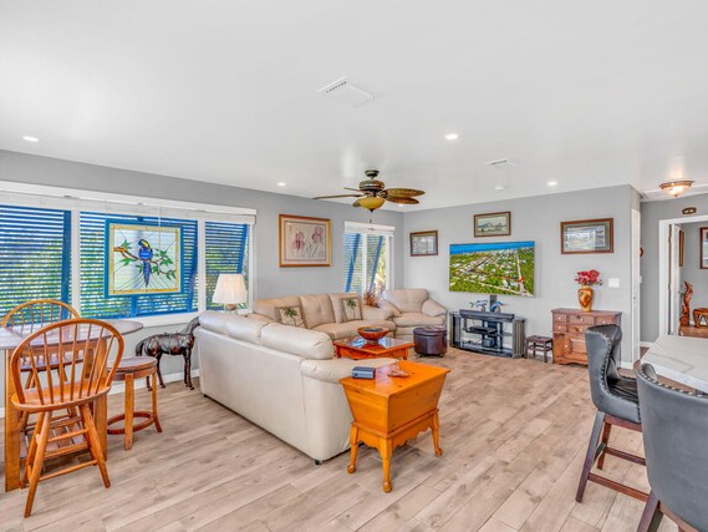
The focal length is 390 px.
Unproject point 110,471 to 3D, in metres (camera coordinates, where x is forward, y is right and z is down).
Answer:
(2.73, -1.66, 1.40)

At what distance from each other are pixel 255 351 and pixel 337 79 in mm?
2120

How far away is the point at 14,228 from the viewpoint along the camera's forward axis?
388cm

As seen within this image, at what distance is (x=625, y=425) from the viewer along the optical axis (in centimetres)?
207

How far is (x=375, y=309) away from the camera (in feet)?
21.5

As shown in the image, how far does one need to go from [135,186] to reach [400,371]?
3758 millimetres

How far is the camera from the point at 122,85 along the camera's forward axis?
2.40 meters

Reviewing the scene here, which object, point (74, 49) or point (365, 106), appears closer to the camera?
point (74, 49)

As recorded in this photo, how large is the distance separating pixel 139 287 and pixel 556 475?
451 centimetres

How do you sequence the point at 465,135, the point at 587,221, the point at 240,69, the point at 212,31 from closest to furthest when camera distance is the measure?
the point at 212,31 → the point at 240,69 → the point at 465,135 → the point at 587,221

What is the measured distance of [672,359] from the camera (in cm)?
188

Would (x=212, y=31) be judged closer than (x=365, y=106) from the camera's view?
Yes

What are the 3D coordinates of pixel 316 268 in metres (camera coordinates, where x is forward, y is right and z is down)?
(6.38, -0.60, 0.04)

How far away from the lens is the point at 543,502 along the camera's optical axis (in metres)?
2.27

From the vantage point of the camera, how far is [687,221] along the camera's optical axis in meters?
5.78

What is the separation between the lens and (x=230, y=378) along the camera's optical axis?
3607mm

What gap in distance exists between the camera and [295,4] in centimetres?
164

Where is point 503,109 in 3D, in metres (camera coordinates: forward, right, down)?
(2.70, 1.04, -1.09)

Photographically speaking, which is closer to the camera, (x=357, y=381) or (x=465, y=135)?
(x=357, y=381)

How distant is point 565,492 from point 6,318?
4284 millimetres

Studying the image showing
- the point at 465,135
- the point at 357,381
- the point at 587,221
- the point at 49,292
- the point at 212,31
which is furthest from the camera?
the point at 587,221

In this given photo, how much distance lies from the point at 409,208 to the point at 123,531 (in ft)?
20.8

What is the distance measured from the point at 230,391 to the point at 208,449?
665 mm
